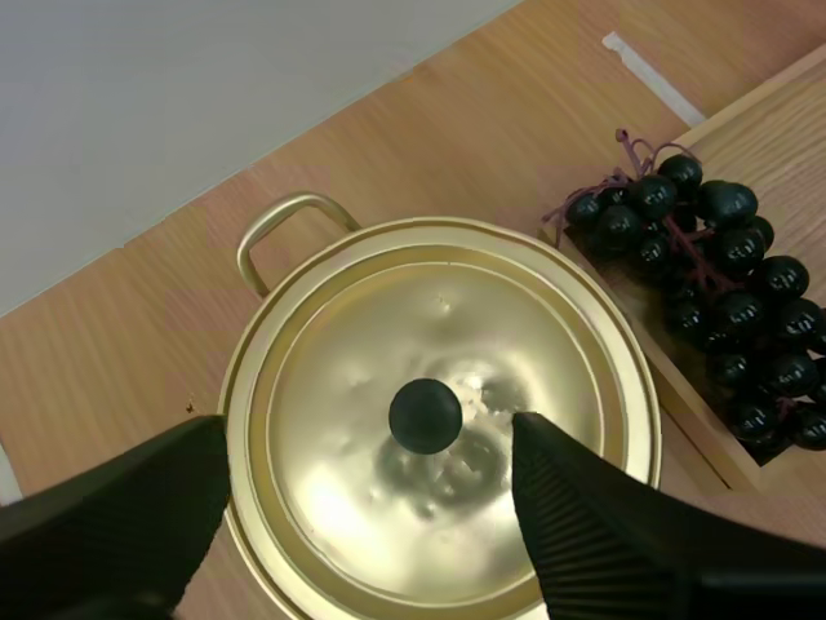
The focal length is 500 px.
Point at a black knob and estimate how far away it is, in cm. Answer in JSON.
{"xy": [426, 410], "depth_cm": 16.6}
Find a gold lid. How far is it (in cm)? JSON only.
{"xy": [354, 526], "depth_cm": 18.5}
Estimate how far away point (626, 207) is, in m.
0.229
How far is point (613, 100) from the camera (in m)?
0.310
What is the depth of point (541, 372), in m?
0.196
